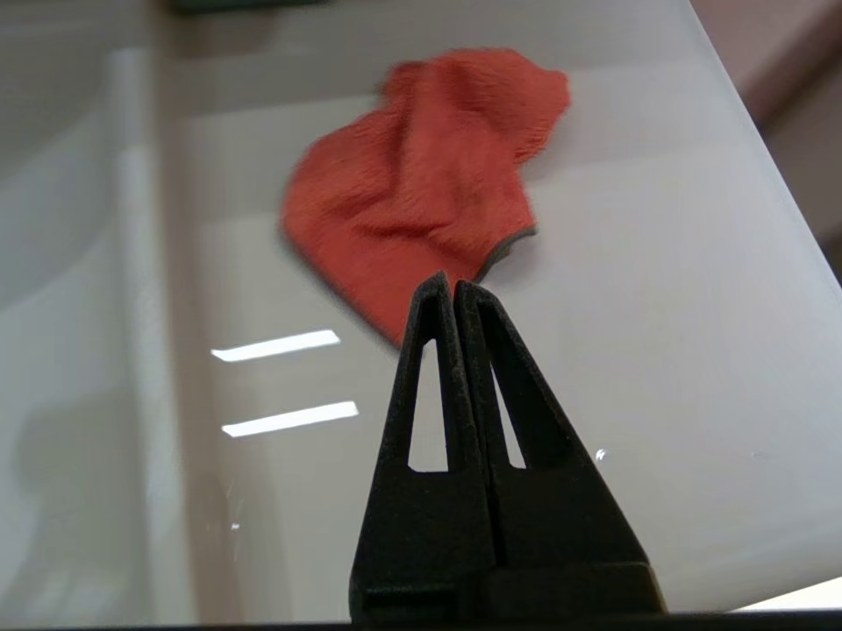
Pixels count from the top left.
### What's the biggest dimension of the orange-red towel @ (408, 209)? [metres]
about 0.172 m

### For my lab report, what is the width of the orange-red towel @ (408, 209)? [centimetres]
about 10.2 cm

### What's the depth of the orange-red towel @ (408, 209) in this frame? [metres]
about 0.303 m

